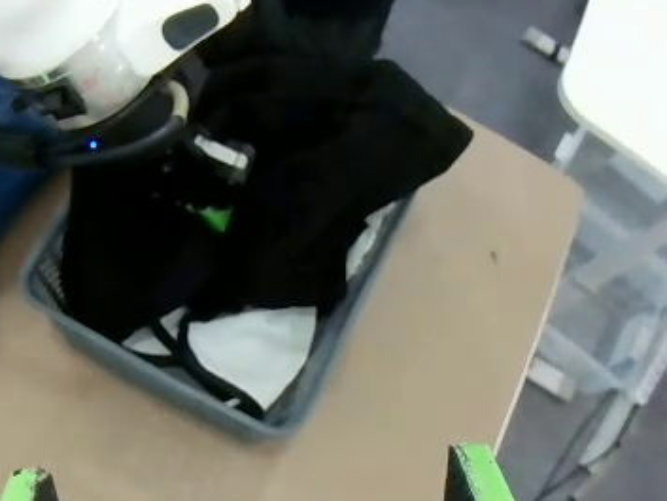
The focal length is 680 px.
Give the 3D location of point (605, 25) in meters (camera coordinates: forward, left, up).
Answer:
(0.886, -0.385, 0.319)

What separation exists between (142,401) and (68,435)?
0.07 m

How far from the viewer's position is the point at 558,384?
1659 mm

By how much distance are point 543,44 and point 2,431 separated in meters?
1.95

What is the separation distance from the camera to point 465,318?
2.109 ft

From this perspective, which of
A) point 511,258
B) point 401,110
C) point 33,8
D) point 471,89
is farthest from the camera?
point 471,89

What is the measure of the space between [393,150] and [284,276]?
4.89 inches

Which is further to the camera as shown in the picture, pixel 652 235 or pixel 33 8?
pixel 652 235

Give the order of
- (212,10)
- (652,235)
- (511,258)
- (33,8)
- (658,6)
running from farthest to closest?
(652,235) > (658,6) > (511,258) > (212,10) > (33,8)

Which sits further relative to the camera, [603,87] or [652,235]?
[652,235]

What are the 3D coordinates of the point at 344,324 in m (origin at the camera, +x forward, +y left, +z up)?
(0.485, -0.008, -0.052)

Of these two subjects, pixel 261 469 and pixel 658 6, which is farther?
pixel 658 6

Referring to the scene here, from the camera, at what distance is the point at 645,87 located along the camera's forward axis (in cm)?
85.2

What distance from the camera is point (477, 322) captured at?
2.115 feet

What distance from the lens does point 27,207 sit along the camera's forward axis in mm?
591

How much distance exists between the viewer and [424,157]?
0.50 metres

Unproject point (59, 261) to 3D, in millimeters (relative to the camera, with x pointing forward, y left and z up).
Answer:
(485, 203, -7)

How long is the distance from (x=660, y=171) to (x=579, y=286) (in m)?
0.47

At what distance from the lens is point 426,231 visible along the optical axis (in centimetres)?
67.1

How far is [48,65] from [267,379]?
1.053 ft

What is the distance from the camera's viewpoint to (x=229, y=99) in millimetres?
519

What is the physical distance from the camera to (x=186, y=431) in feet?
1.79

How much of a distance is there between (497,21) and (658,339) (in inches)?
42.73
